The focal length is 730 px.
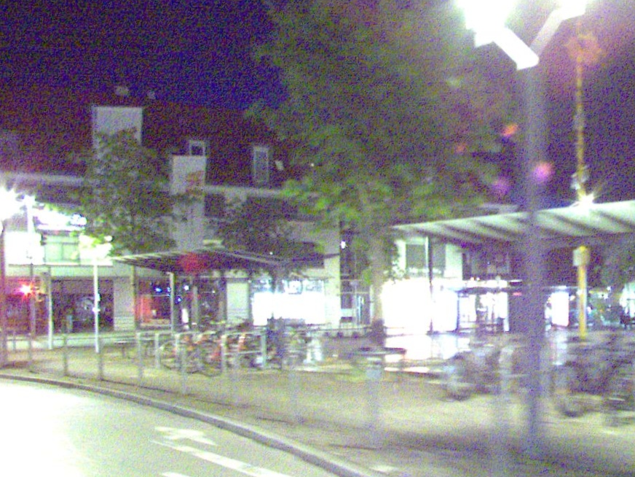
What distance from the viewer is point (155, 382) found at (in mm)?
14716

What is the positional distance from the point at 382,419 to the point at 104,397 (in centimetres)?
663

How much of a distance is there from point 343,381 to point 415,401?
3086 millimetres

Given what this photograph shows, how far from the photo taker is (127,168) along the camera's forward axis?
22.2 meters

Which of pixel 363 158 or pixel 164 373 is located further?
pixel 164 373

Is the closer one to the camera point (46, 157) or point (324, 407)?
point (324, 407)

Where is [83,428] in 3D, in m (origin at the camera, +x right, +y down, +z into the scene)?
(-3.00, 2.42, 9.84)

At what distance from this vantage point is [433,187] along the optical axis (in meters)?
12.4

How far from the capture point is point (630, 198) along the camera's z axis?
303 inches

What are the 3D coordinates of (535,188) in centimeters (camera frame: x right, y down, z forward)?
(194, -44, 632)

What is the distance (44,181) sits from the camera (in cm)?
5080

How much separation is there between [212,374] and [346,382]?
135 inches

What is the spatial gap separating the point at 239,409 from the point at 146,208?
39.5 ft

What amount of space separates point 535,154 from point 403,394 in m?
5.53

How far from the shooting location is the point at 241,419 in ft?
30.9

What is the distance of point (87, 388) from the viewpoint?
14792mm

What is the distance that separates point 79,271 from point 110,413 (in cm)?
4151

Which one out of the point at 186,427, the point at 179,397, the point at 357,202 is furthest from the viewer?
the point at 357,202

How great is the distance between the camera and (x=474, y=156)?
13018 millimetres

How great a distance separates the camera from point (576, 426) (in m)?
7.68

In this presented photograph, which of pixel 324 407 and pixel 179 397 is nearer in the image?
pixel 324 407

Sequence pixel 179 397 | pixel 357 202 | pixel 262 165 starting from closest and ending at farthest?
pixel 179 397 < pixel 357 202 < pixel 262 165

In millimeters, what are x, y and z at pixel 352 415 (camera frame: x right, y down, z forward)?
(456, 2191, 9191)
